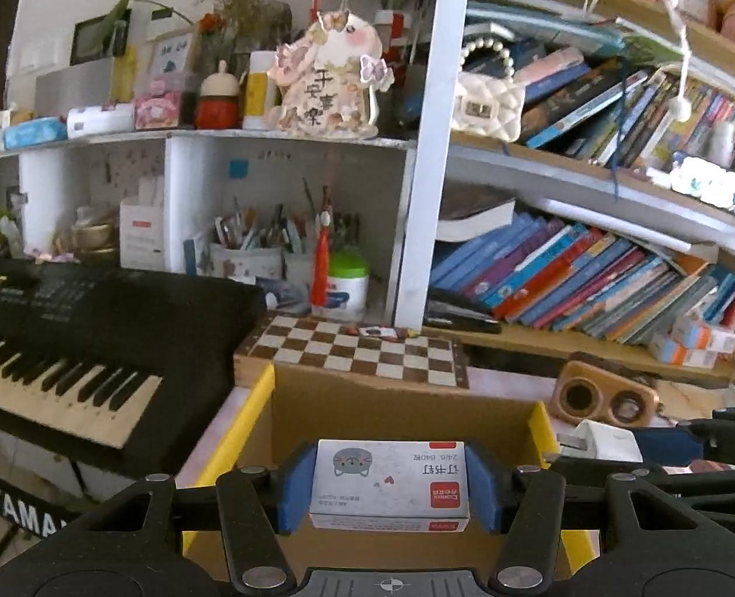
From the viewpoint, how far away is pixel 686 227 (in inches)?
26.61

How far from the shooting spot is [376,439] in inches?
14.10

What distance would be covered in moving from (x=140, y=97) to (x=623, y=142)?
2.585ft

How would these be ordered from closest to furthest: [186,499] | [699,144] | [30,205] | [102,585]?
[102,585] < [186,499] < [699,144] < [30,205]

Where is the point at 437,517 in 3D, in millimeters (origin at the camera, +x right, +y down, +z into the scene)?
(20, 63, 113)

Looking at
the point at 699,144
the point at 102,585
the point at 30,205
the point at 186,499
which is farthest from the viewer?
the point at 30,205

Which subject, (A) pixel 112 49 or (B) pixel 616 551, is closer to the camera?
(B) pixel 616 551

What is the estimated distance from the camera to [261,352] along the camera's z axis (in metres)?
0.513

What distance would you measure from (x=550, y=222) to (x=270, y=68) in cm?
48.0

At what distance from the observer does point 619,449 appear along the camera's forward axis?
149mm

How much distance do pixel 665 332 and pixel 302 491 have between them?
772 millimetres

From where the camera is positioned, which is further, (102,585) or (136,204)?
(136,204)

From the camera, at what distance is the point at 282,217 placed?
31.17 inches

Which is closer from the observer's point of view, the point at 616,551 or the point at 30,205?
the point at 616,551

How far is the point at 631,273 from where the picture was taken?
0.641 meters

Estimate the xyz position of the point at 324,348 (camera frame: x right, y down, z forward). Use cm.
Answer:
(-5.4, 6.1, 54.2)

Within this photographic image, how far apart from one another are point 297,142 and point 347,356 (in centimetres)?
51.2

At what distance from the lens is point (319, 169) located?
834mm

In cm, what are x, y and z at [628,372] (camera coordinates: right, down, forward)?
(33.2, 8.8, 47.9)

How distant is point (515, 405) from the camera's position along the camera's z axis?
344mm

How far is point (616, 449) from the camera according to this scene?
0.148 metres

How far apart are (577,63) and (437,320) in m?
0.453

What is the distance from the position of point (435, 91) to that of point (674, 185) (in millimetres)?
397
